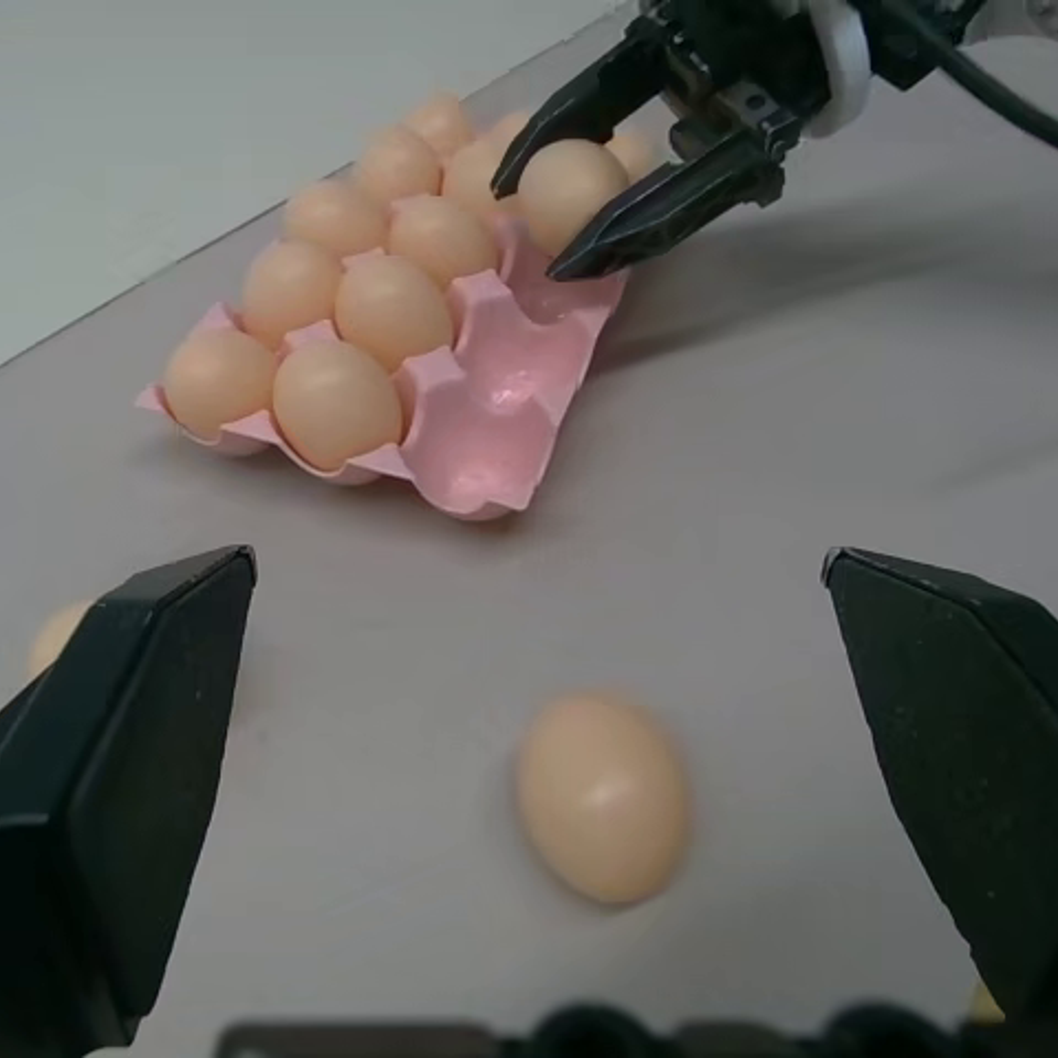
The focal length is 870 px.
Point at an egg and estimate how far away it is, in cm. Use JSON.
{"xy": [602, 792], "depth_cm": 18.6}
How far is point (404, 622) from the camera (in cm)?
25.4
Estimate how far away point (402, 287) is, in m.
0.288
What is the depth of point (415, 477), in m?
0.261
